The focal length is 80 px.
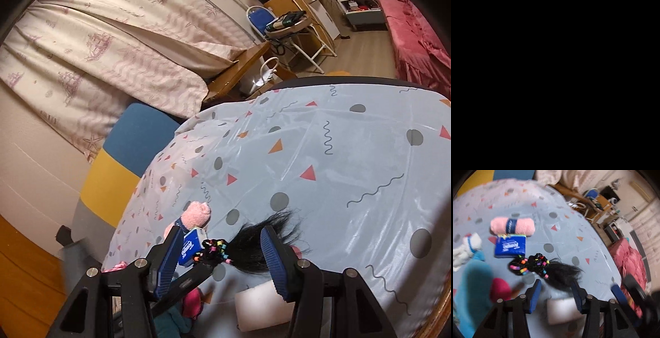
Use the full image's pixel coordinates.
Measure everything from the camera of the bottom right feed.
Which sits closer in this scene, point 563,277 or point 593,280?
point 563,277

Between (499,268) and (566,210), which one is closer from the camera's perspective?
(499,268)

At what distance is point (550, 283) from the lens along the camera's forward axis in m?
0.18

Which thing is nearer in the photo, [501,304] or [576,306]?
[501,304]

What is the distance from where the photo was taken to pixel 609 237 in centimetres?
187.6

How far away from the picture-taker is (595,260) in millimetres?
298

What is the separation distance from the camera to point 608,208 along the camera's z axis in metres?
1.20

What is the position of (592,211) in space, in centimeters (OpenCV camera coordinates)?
(83.1, -110.1, 140.2)

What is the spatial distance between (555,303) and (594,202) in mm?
1582

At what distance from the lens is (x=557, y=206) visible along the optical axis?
0.35 m

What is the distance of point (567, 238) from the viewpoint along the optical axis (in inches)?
10.70

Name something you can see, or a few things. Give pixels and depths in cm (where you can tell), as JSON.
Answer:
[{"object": "blue tissue pack", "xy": [510, 247], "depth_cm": 15.1}, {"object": "white block", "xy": [563, 309], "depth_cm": 15.0}, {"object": "pink yarn skein", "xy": [512, 225], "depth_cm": 16.3}, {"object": "patterned tablecloth", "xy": [563, 224], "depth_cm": 29.0}, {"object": "white plush", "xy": [467, 247]}]

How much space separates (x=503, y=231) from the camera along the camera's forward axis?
0.521ft

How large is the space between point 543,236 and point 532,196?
0.21 metres

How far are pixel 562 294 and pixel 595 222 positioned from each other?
80.34 inches

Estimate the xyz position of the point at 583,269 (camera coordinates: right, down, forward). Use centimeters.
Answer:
(9.1, 3.2, 24.8)

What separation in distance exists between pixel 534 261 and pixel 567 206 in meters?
0.47

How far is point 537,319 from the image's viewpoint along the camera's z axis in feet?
0.45
